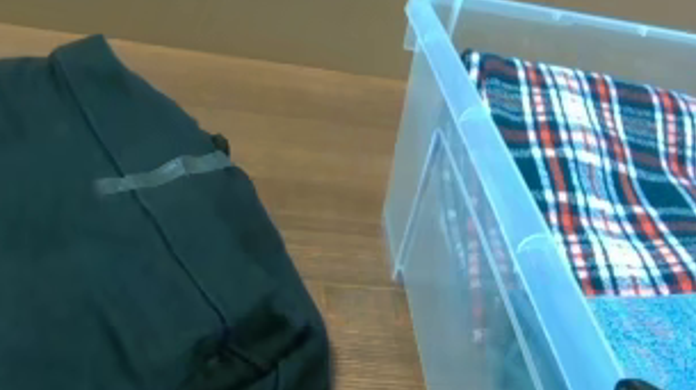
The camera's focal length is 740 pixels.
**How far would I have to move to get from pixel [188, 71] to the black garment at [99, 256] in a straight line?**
roughly 0.287 m

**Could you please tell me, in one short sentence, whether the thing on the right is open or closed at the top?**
It is open at the top.

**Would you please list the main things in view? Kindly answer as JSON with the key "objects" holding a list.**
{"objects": ["dark garment with a grey strip", "clear plastic bin", "red, white and dark plaid cloth", "light blue cloth"]}

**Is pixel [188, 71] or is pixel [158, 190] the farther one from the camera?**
Pixel [188, 71] is the more distant one.

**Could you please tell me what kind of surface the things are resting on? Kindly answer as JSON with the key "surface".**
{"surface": "brown wood-look surface"}

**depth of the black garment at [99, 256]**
I'd estimate 0.307 m.

